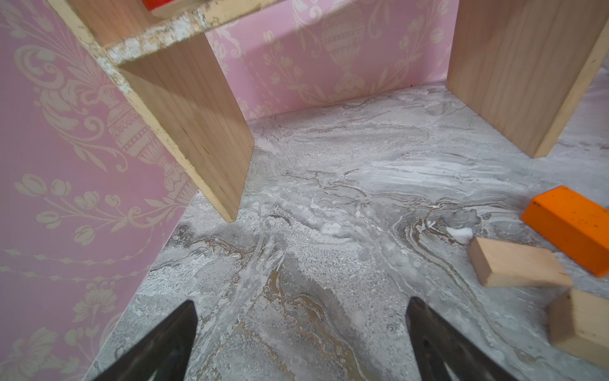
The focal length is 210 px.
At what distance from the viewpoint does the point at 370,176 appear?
0.295 m

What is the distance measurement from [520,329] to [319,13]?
1.588 feet

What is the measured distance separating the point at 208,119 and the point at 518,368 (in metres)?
0.368

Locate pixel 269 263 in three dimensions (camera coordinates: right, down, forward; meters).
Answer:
(-0.038, 0.083, 0.249)

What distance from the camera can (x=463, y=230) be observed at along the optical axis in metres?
0.212

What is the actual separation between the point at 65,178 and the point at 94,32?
0.664ft

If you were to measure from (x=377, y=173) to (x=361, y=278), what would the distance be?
14.0 centimetres

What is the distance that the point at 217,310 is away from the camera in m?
0.229

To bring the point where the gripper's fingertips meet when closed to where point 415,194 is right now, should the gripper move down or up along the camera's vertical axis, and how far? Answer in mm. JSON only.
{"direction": "up", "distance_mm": 42}

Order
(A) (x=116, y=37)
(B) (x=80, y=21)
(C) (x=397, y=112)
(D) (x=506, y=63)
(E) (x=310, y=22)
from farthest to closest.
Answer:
(E) (x=310, y=22), (C) (x=397, y=112), (D) (x=506, y=63), (A) (x=116, y=37), (B) (x=80, y=21)

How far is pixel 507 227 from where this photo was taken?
0.202 meters

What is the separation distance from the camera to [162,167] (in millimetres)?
397

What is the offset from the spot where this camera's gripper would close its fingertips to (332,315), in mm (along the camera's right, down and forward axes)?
(28, 59, 99)

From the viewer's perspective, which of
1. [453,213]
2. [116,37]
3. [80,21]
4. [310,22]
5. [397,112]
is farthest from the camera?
[310,22]

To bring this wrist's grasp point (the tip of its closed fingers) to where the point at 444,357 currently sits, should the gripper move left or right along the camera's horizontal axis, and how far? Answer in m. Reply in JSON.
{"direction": "right", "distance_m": 0.047}

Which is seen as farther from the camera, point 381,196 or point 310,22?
point 310,22

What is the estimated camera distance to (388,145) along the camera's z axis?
326mm

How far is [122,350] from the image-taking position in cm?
22.9

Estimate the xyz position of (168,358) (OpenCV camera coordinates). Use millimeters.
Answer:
(-49, 59, 78)

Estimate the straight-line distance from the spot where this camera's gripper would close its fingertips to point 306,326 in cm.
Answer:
12.1

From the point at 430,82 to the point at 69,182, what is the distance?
1.961ft

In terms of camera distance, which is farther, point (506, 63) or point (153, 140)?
point (153, 140)

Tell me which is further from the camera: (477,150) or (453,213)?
(477,150)

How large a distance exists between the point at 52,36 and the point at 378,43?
0.493 metres

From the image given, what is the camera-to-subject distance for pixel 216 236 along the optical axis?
0.302 metres

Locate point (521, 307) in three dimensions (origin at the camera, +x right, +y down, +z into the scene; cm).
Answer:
(16.7, 8.6, 16.2)

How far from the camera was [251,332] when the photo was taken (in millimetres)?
204
